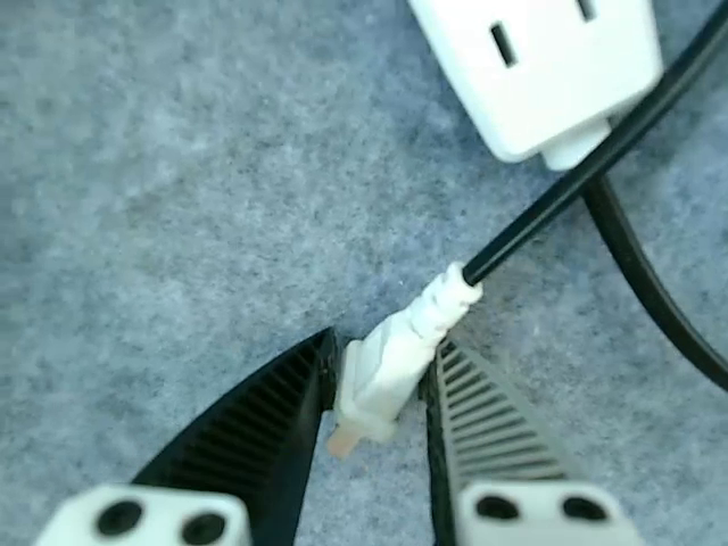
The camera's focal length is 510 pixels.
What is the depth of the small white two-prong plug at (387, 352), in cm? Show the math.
Physical size ≈ 1.5 cm
Edges: (365, 338), (422, 375)
Apparent size = √((422 − 365)² + (375 − 338)²) = 68 px
Distance from the camera = focal length × physical size ÷ apparent size = 510 × 1.5 ÷ 68 = 11.2 cm
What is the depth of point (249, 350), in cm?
12.4
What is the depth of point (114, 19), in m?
0.094
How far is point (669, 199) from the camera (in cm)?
10.6
